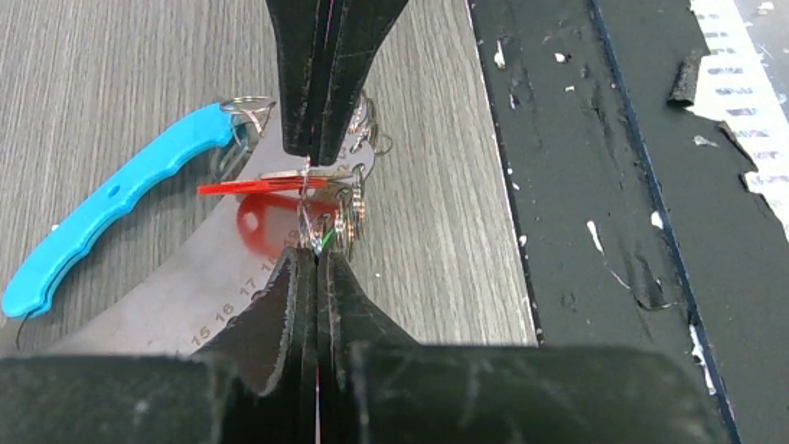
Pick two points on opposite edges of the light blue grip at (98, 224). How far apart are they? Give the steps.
Actual size ≈ 11.4 cm
Edges: (4, 313), (220, 111)
Size in the image = √((220 − 4)² + (313 − 111)²) = 296 px
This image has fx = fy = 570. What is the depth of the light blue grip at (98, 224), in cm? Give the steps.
Distance = focal length × actual size ÷ size in the image = 570 × 11.4 ÷ 296 = 22.0 cm
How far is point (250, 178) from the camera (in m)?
0.17
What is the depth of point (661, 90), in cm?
25.4
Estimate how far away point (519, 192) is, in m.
0.24
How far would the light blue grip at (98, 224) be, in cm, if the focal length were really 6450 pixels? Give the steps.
Distance = focal length × actual size ÷ size in the image = 6450 × 11.4 ÷ 296 = 248.4 cm
